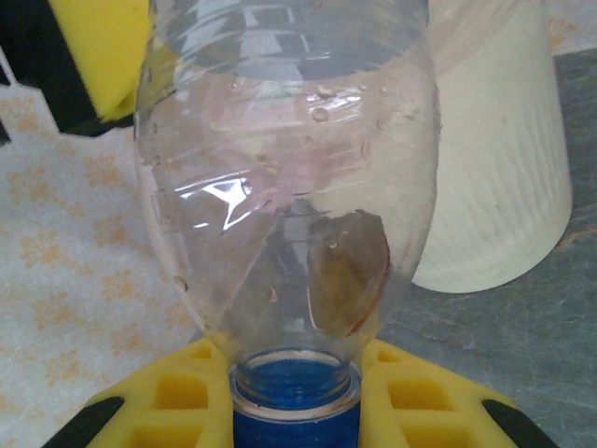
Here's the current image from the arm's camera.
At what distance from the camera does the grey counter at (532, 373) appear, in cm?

approx. 31.7 centimeters

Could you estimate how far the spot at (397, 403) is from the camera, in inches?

approx. 2.6 inches

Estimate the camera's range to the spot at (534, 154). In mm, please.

approx. 271 millimeters

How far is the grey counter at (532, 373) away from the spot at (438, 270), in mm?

approx. 117 millimeters

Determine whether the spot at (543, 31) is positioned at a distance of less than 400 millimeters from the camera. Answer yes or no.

yes

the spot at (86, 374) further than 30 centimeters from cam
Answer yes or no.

yes

